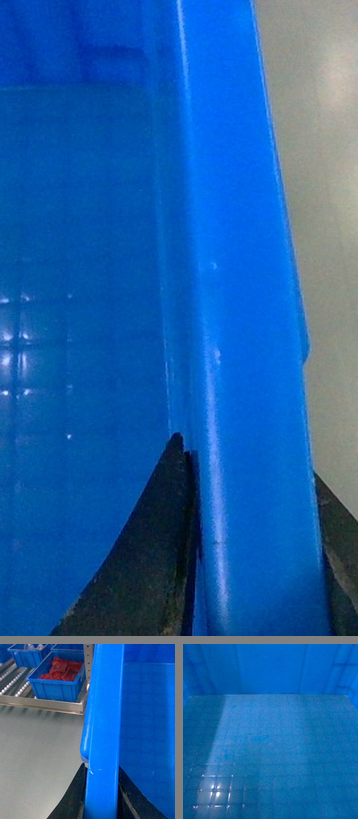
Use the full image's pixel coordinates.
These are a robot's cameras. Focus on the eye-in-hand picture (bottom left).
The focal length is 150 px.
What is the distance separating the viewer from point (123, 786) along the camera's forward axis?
0.073 meters

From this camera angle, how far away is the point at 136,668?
0.283 m

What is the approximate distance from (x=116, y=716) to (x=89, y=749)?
0.022 meters

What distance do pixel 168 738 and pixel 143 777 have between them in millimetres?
76

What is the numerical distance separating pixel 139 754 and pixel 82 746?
17.1 cm

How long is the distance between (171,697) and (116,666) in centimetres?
21.4

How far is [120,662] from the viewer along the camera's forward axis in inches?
3.43

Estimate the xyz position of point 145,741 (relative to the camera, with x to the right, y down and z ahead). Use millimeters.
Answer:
(93, 16, 237)

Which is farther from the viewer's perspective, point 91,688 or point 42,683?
point 42,683

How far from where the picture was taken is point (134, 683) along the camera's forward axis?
27.1cm

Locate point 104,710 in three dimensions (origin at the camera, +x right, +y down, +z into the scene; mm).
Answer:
(9, -11, 78)

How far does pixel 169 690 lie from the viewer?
26.1 cm

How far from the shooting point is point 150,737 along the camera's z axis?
0.782ft

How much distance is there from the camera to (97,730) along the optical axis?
75 mm

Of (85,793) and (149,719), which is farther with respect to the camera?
(149,719)

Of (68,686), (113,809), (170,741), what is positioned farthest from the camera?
(68,686)

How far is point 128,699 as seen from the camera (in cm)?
26.2
